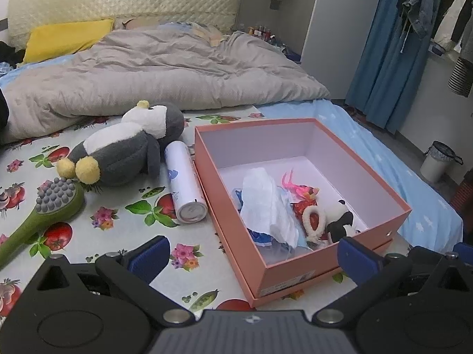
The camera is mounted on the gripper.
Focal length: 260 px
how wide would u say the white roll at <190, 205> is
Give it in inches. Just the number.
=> 2
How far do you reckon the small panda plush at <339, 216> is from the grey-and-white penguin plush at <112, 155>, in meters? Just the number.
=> 0.43
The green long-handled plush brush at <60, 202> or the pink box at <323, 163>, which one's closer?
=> green long-handled plush brush
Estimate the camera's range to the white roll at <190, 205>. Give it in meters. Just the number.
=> 0.45
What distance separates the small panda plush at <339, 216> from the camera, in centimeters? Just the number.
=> 47
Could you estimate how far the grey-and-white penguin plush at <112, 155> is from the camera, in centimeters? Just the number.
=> 42
